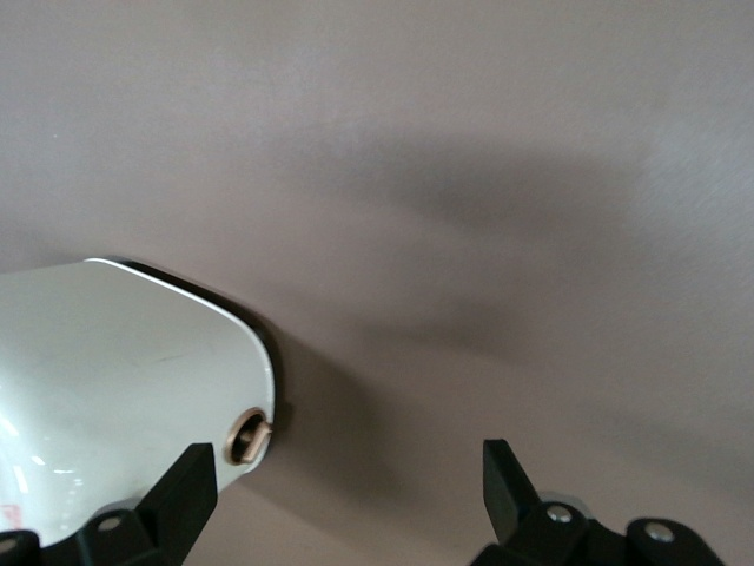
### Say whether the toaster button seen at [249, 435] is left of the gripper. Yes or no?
yes

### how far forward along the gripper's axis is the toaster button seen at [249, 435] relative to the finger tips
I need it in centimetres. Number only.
14

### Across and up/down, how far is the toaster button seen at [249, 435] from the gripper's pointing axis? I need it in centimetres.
left by 8; down by 7

